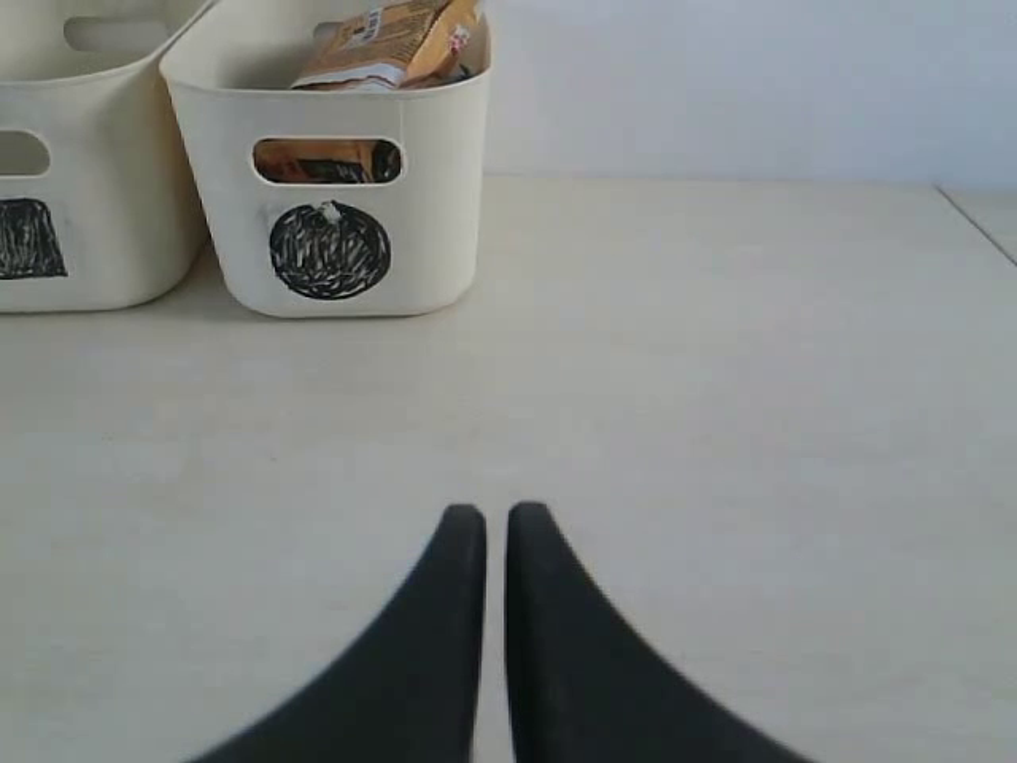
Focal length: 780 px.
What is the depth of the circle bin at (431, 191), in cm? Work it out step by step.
Real size ~ 15.6 cm
Edges: (191, 158), (482, 158)
Size in the image = 482 - 191 = 291 px
Distance = focal length * real size / size in the image = 780 * 15.6 / 291 = 41.8 cm
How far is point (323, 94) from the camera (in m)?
0.39
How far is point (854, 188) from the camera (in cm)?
66.9
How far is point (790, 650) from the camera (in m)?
0.30
